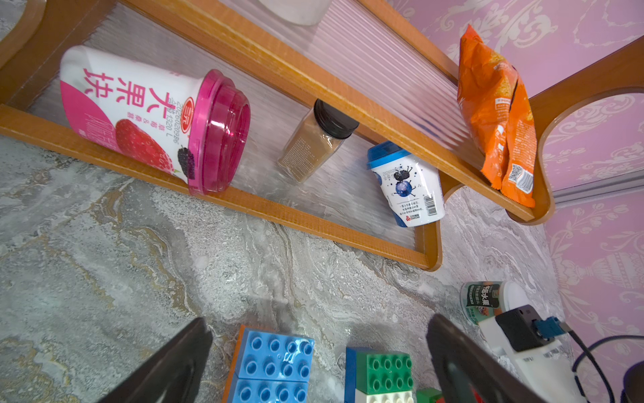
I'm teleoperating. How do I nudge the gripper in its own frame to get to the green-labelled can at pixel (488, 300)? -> Right: 264 mm, down: 205 mm and forward: 185 mm.
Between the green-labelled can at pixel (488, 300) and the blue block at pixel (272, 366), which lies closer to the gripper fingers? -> The blue block.
